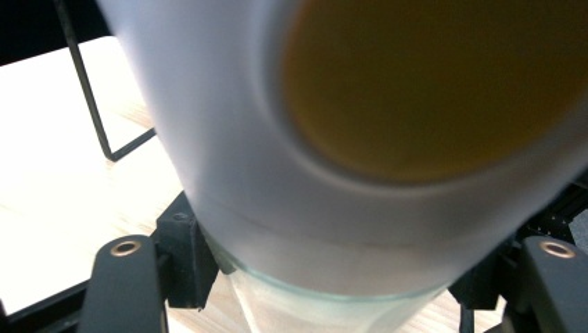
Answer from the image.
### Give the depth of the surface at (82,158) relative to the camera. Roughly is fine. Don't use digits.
Three hundred fifty-two millimetres.

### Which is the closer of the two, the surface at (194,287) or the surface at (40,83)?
The surface at (194,287).

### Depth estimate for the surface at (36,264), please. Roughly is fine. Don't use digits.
Two hundred fifty-six millimetres.

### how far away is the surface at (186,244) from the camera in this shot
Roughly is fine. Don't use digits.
Seventy-one millimetres.

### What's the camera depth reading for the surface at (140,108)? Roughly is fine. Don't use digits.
Four hundred forty-four millimetres.

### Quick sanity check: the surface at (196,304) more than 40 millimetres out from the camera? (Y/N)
Y.

